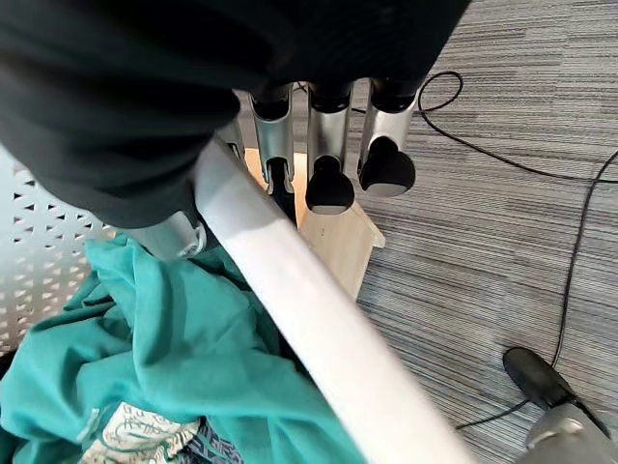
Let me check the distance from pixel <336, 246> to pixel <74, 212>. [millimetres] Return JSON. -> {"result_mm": 377}
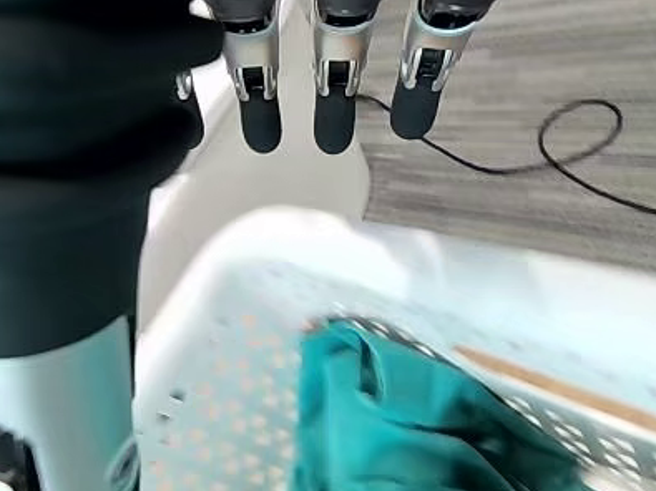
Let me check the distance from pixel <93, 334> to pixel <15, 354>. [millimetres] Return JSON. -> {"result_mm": 9}
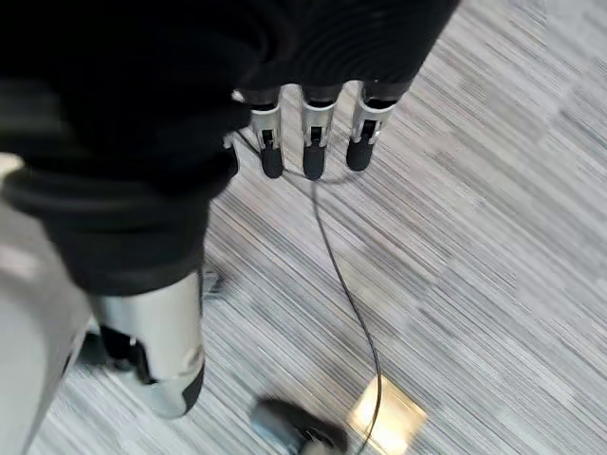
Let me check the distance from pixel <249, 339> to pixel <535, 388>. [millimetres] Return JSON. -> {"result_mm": 545}
